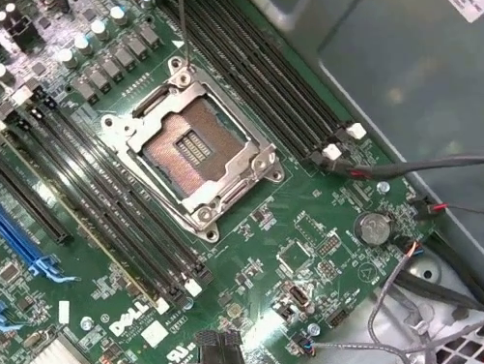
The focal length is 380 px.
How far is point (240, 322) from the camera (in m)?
0.238
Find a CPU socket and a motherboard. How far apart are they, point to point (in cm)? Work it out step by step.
CPU socket: pixel (187, 143), depth ≈ 23.6 cm
Motherboard: pixel (110, 195), depth ≈ 23.2 cm
Difference across the image ≈ 5.7 cm
Depth difference = 23.6 - 23.2 = 0.4 cm
Straight-line distance = √(difference across the image² + depth difference²) = √(5.7² + 0.4²) = 5.7 cm
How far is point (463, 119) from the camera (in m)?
0.181
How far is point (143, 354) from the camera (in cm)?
23.4
